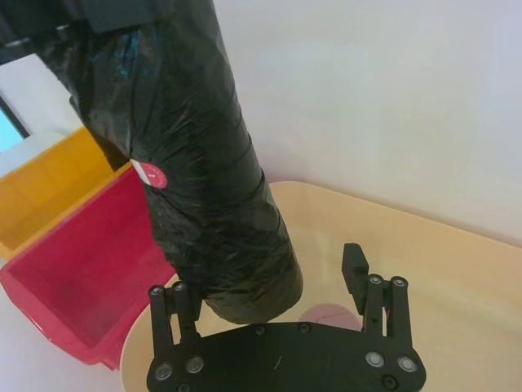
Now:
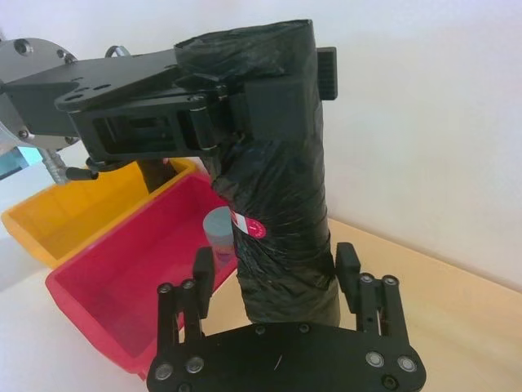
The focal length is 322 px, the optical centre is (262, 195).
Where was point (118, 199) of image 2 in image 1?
[86, 184]
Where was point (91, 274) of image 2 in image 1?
[54, 264]
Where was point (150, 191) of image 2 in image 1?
[114, 170]
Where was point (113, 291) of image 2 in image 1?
[81, 280]
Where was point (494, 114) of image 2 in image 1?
[467, 37]
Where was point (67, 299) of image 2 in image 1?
[21, 291]
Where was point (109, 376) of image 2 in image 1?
[79, 367]
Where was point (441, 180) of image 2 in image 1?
[414, 126]
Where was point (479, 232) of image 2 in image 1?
[459, 181]
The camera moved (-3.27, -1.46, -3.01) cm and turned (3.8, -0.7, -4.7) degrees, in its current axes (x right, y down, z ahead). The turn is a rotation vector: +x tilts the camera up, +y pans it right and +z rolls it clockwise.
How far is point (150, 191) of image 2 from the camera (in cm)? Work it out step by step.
Match in image 1: (114, 170)
Lens distortion: small
Without the rotation = (114, 170) rotated by (-3.8, 0.7, 4.7) degrees = (121, 180)
Disparity in x = 121 - 150 = -29 px
Pixels from centre = 121 - 262 = -141 px
Depth = (focal length * move right - pixels from centre * move ahead) / disparity = (322 * (-3.27) - (-141) * (-3.01)) / (-29) = (-1052.94 - 424.41) / (-29) = -1477.35 / (-29) = 50.9 cm
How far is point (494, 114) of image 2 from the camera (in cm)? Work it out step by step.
Match in image 1: (467, 37)
Lens distortion: small
Without the rotation = (467, 37) rotated by (-3.8, 0.7, 4.7) degrees = (478, 78)
Disparity in y = 78 - 114 = -36 px
Pixels from centre = 78 - 195 = -117 px
Depth = (focal length * move down - pixels from centre * move ahead) / disparity = (322 * (-1.46) - (-117) * (-3.01)) / (-36) = (-470.12 - 352.17) / (-36) = -822.29 / (-36) = 22.8 cm
